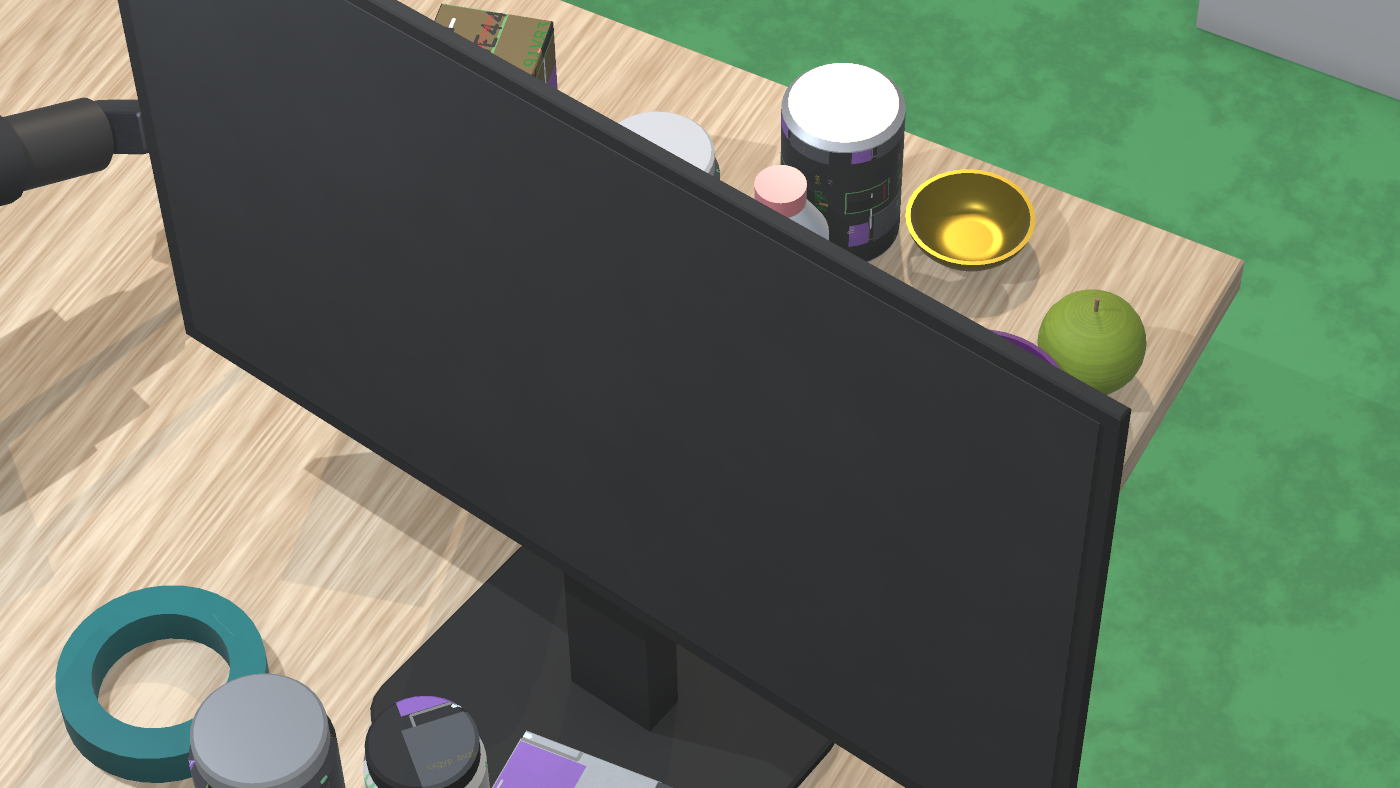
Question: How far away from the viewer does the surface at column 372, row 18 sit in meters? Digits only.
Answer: 1.47

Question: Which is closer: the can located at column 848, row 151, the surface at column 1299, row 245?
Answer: can located at column 848, row 151

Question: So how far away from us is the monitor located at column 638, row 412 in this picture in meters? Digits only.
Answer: 1.54

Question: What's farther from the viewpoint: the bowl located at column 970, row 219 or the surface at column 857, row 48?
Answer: surface at column 857, row 48

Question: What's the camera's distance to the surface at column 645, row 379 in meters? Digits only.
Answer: 1.52

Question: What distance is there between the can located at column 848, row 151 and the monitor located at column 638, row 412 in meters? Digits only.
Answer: 0.42

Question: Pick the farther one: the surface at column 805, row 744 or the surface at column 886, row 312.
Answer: surface at column 805, row 744

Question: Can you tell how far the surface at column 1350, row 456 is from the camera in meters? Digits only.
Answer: 3.04

